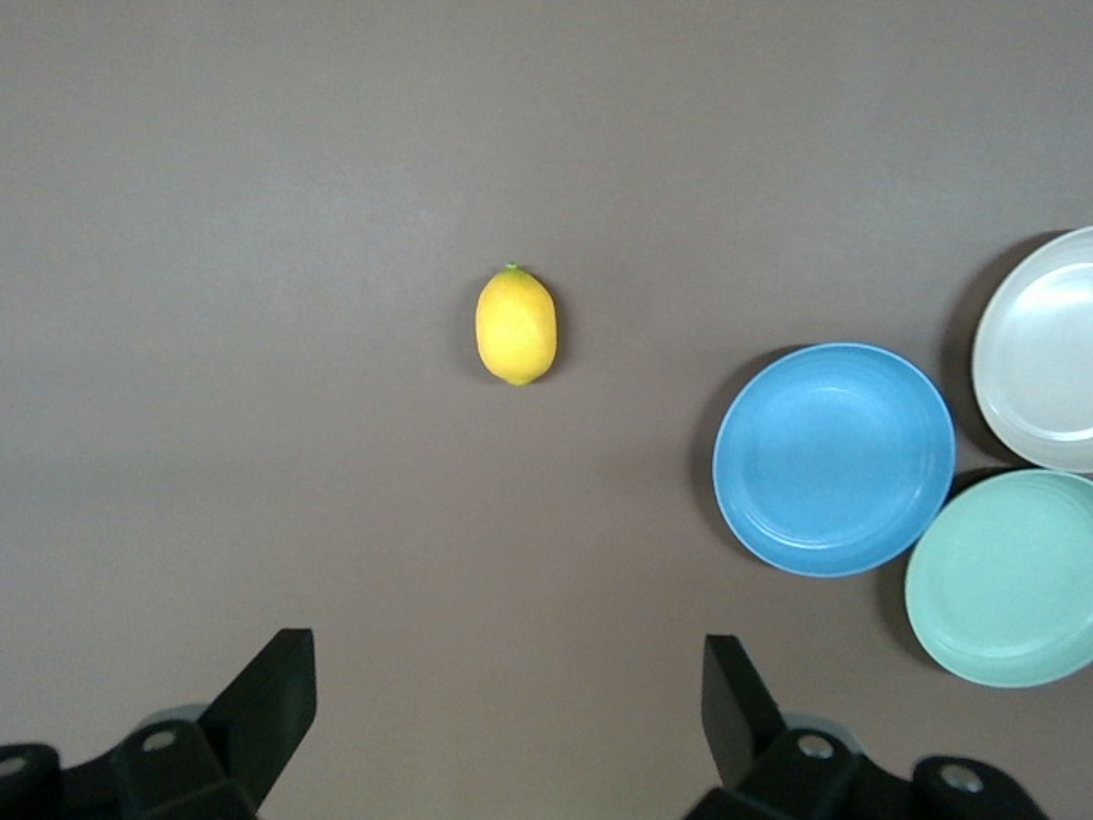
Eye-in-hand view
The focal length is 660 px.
Estimate the physical length of the lemon at 514,316 from the picture.
[A] 18 centimeters [B] 35 centimeters [C] 9 centimeters
Answer: [C]
Exceeds 12 centimeters in width: the lemon at 514,316?
[A] No [B] Yes
Answer: [A]
Depth of the lemon at 514,316 from the viewer?
[A] 8 centimeters [B] 27 centimeters [C] 49 centimeters [D] 15 centimeters
Answer: [C]
